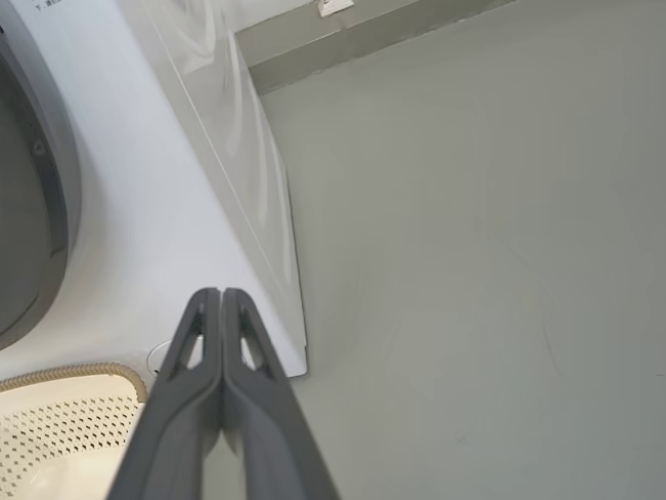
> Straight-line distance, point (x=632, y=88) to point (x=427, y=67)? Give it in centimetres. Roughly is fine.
31
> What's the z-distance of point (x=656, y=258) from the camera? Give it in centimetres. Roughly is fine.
56
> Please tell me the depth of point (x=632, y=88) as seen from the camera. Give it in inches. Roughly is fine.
30
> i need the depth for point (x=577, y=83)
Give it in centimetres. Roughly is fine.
79
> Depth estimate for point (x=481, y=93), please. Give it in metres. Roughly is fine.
0.84
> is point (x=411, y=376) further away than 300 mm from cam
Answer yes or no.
yes
